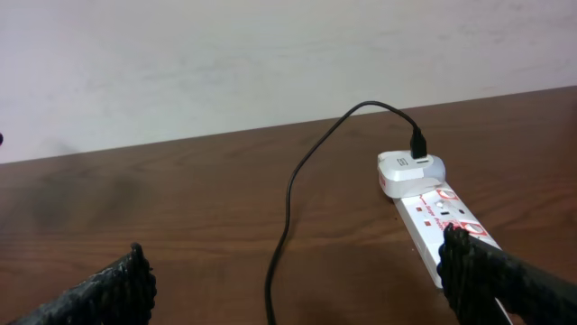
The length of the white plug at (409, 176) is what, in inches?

Around 2.7 inches

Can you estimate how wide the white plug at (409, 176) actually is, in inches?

Around 1.8 inches

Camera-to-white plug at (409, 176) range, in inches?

Around 12.6 inches

